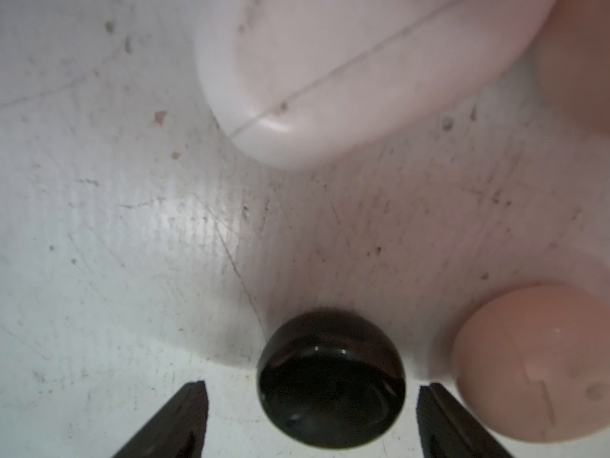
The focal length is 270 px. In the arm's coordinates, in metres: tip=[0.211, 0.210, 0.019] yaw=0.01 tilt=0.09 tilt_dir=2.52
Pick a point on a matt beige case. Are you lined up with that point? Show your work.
Matt beige case: pixel (549, 363)
Going straight down, the gripper lands at: (320, 399)
Error right in the image ≈ 0.062 m
Error up in the image ≈ 0.027 m
Image right, in the arm's axes = (cos(yaw), sin(yaw)) = (cos(0.01), sin(0.01)) = (1.000, 0.010)
Image up, in the arm's axes = (-sin(yaw), cos(yaw)) = (-0.010, 1.000)
Move = error right * image right + error up * image up = 0.062 * (1.000, 0.010) + 0.027 * (-0.010, 1.000) = (0.062, 0.028) m
Goal = tip + move = (0.211, 0.210) + (0.062, 0.028) = (0.273, 0.238) m
Distance to move = sqrt(0.062^2 + 0.028^2) = 0.068 m
Lined up (within 0.02 m)? 0.068 >= 0.02, so no
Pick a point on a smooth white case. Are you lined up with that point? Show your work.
Smooth white case: pixel (354, 71)
Going straight down, the gripper lands at: (320, 399)
Error right in the image ≈ 0.006 m
Error up in the image ≈ 0.091 m
Image right, in the arm's axes = (cos(yaw), sin(yaw)) = (cos(0.01), sin(0.01)) = (1.000, 0.010)
Image up, in the arm's axes = (-sin(yaw), cos(yaw)) = (-0.010, 1.000)
Move = error right * image right + error up * image up = 0.006 * (1.000, 0.010) + 0.091 * (-0.010, 1.000) = (0.005, 0.091) m
Goal = tip + move = (0.211, 0.210) + (0.005, 0.091) = (0.216, 0.301) m
Distance to move = sqrt(0.005^2 + 0.091^2) = 0.091 m
Lined up (within 0.02 m)? 0.091 >= 0.02, so no
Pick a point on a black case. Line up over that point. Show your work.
Black case: pixel (331, 380)
Going straight down, the gripper lands at: (320, 399)
Error right in the image ≈ 0.003 m
Error up in the image ≈ 0.015 m
Image right, in the arm's axes = (cos(yaw), sin(yaw)) = (cos(0.01), sin(0.01)) = (1.000, 0.010)
Image up, in the arm's axes = (-sin(yaw), cos(yaw)) = (-0.010, 1.000)
Move = error right * image right + error up * image up = 0.003 * (1.000, 0.010) + 0.015 * (-0.010, 1.000) = (0.003, 0.015) m
Goal = tip + move = (0.211, 0.210) + (0.003, 0.015) = (0.214, 0.225) m
Distance to move = sqrt(0.003^2 + 0.015^2) = 0.015 m
Lined up before the move (within 0.02 m)? 0.015 < 0.02, so yes
